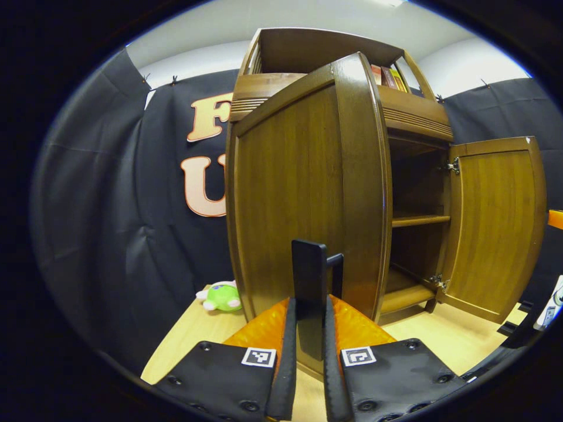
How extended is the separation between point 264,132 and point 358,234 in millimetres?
203

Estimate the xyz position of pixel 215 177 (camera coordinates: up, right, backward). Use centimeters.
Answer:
(17.8, -31.3, -83.0)

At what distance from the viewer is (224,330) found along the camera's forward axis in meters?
0.467

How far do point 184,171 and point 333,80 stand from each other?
0.874m

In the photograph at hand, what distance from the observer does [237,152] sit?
328 mm

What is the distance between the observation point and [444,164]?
355mm

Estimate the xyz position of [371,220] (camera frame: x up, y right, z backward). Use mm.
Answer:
(-8, 63, -121)

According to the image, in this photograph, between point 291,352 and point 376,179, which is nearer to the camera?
point 291,352

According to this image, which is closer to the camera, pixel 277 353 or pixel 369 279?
pixel 277 353

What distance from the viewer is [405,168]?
55.8cm

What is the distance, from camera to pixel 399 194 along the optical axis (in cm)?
60.9

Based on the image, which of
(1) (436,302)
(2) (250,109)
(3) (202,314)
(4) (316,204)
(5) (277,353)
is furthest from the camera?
(3) (202,314)

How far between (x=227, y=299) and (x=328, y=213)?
58.6 centimetres

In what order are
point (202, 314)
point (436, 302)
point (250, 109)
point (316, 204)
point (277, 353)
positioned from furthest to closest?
point (202, 314)
point (436, 302)
point (250, 109)
point (316, 204)
point (277, 353)

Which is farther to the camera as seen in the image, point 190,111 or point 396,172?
point 190,111

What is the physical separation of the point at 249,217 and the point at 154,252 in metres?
0.789

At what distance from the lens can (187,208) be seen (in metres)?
0.858

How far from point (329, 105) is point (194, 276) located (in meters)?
1.092

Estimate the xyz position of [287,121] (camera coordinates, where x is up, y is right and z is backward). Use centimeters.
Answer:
(12.1, 0.4, -19.9)

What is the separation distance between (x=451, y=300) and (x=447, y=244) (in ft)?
0.672

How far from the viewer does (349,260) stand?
13.7 centimetres

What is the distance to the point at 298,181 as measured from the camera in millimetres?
187

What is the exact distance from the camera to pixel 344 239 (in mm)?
143
